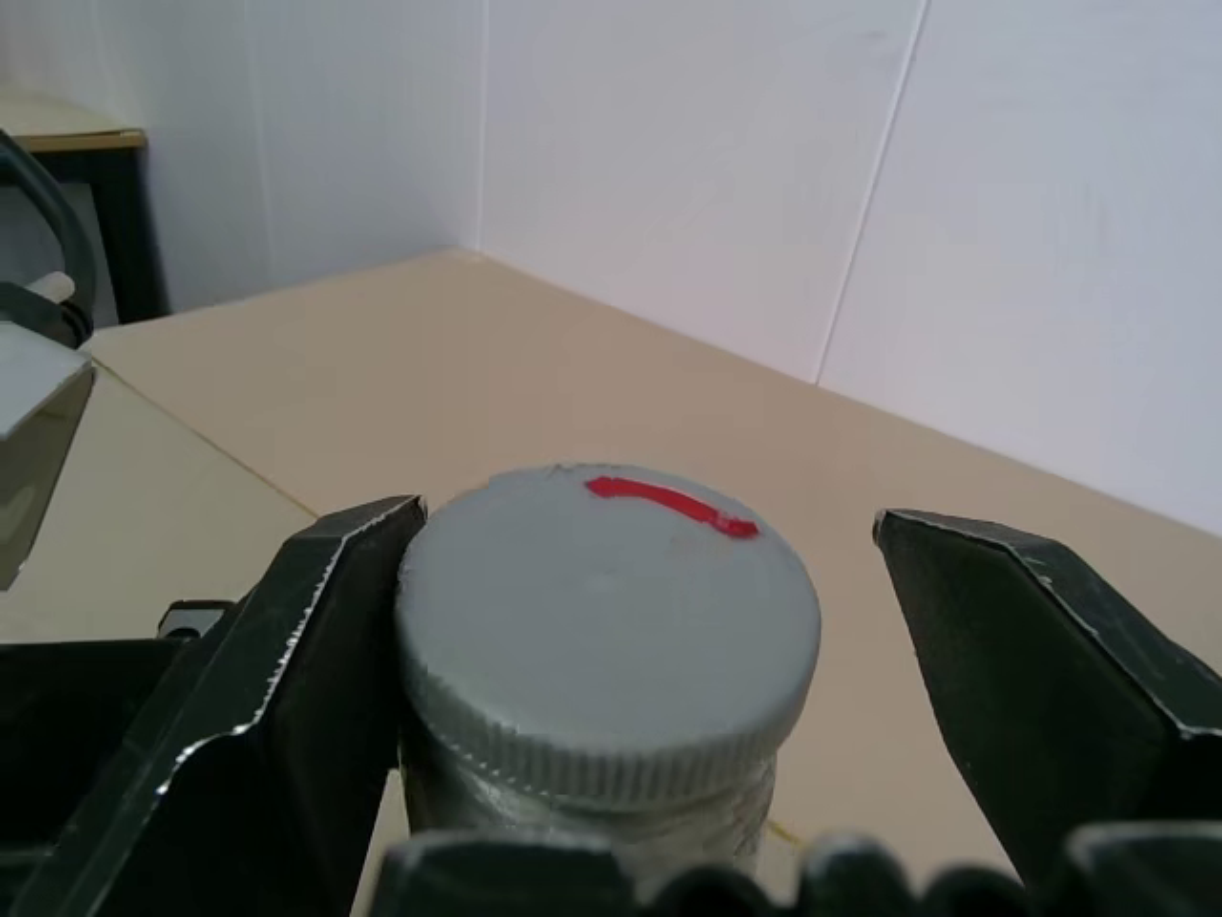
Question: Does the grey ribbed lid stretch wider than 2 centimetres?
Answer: yes

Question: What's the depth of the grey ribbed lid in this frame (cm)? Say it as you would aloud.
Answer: seven centimetres

